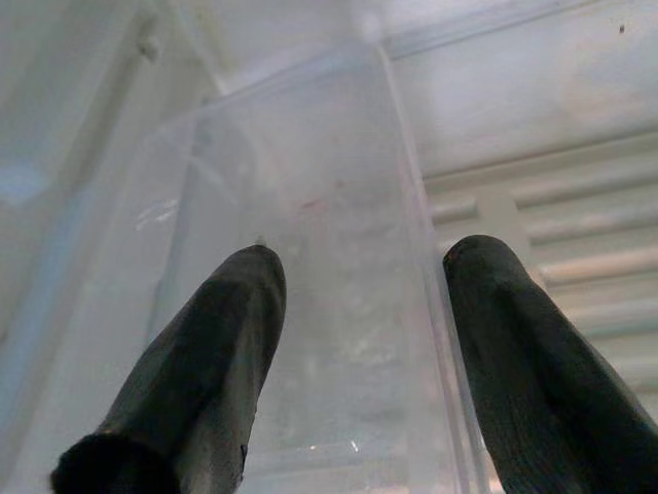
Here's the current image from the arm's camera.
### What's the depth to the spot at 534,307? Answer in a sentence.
The spot at 534,307 sits about 65 mm away.

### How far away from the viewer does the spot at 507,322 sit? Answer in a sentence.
The depth is 71 mm.

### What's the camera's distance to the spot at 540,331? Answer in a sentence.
Its depth is about 62 mm.

